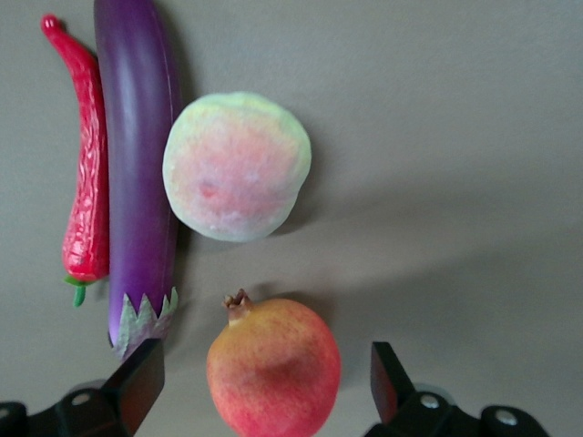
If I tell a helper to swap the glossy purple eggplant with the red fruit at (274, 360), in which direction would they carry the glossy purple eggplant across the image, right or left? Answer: Right
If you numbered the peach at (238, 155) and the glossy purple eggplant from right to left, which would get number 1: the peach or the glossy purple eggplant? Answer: The peach
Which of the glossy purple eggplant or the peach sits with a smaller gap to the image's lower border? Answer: The peach
